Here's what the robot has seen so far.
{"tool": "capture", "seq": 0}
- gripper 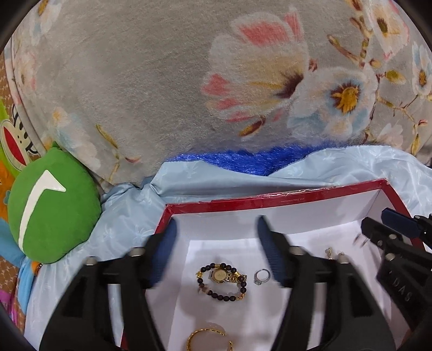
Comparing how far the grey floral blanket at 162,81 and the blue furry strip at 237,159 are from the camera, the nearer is the grey floral blanket.
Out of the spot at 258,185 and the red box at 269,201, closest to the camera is the red box at 269,201.
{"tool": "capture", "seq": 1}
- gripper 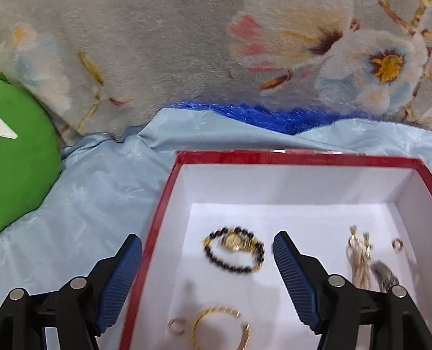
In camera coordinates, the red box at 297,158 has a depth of 9.8 inches.
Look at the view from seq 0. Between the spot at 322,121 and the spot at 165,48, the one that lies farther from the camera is the spot at 322,121.
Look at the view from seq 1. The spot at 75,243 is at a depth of 10.4 inches.
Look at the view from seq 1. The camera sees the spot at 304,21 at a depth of 9.6 inches.
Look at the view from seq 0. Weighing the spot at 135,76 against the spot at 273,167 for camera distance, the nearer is the spot at 135,76.
